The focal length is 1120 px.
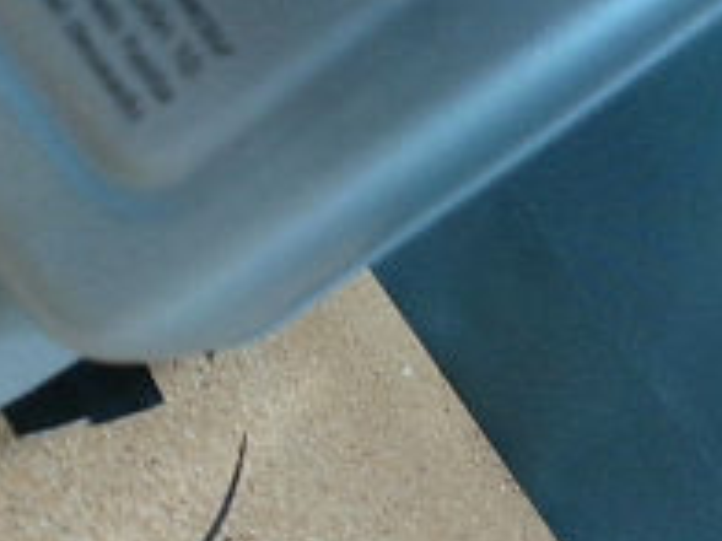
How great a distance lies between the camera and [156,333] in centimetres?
7.6

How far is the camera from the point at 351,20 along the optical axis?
7.0 cm

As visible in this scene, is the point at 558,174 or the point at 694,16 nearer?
the point at 694,16

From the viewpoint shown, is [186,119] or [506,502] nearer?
[186,119]

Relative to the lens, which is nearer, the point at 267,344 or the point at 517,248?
the point at 267,344

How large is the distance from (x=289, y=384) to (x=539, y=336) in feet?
0.525

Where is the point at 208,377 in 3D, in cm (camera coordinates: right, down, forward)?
(-3.6, 2.5, 26.8)

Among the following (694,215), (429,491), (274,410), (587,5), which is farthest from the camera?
(694,215)

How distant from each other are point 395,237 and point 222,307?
0.046 ft

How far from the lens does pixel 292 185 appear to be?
0.235ft

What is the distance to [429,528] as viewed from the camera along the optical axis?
334 millimetres

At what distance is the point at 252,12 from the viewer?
71 millimetres

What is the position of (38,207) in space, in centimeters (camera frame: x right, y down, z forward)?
(-2.1, -0.4, 7.5)

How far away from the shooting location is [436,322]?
0.451m

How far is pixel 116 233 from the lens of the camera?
0.074 m

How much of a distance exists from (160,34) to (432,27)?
0.056ft

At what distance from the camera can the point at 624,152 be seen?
0.421 metres

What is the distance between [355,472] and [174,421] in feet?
0.269

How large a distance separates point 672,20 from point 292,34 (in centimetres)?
2.4

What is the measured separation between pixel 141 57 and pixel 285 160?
11 millimetres

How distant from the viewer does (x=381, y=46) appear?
0.070 m

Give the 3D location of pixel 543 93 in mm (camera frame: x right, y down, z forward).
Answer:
(12, -11, 72)

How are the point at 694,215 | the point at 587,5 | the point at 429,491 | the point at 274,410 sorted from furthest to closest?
the point at 694,215
the point at 429,491
the point at 274,410
the point at 587,5
